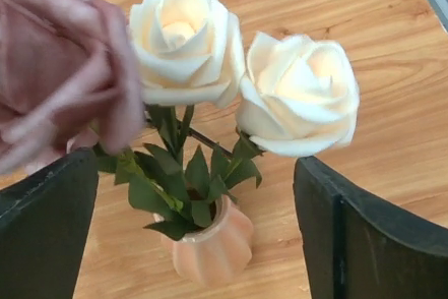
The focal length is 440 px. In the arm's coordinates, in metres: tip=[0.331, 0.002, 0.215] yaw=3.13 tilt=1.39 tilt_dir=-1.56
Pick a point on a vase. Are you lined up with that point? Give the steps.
Vase: pixel (210, 253)
Spot straight below the gripper: (214, 213)
Offset right in the image ≈ -0.005 m
Offset up in the image ≈ -0.013 m
Image right, in the arm's axes = (cos(yaw), sin(yaw)) = (cos(3.13), sin(3.13)) = (-1.000, 0.012)
Image up, in the arm's axes = (-sin(yaw), cos(yaw)) = (-0.012, -1.000)
Move = offset right × image right + offset up × image up = -0.005 × (-1.000, 0.012) + (-0.013) × (-0.012, -1.000) = (0.005, 0.013) m
Target = tip + move = (0.331, 0.002) + (0.005, 0.013) = (0.336, 0.015) m
Length of the move = √(0.005² + 0.013²) = 0.014 m
Lined up (within 0.02 m)? 0.014 < 0.02, so yes
